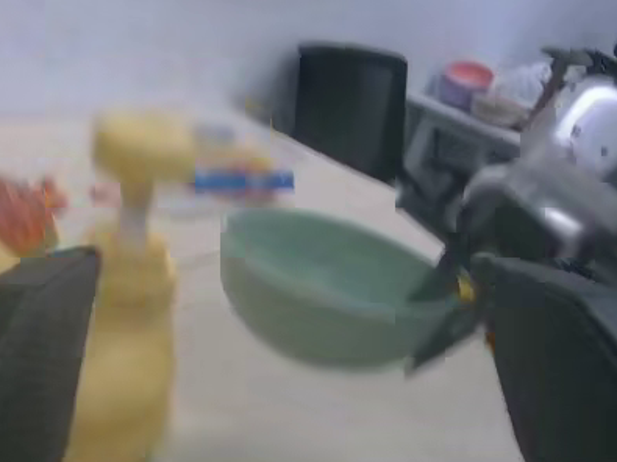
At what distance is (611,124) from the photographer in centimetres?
31.5

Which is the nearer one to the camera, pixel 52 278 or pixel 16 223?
pixel 52 278

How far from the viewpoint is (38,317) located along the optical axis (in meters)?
0.070

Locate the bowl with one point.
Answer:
[324, 297]

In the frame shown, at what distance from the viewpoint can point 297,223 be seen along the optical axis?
1.183 ft

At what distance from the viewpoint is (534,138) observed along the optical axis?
317 mm

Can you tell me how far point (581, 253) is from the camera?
29.3cm

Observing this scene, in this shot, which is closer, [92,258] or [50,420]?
[50,420]

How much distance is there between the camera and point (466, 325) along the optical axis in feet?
0.991

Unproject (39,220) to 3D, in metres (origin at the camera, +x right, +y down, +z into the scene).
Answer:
(-0.206, -0.008, 0.454)

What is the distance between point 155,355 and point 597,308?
125 millimetres

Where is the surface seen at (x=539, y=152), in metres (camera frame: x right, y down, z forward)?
(0.109, -0.038, 0.305)

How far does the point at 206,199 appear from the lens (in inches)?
27.65

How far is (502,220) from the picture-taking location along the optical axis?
30.1cm

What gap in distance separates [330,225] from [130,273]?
218mm

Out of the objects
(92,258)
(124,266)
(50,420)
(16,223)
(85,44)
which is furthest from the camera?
(85,44)
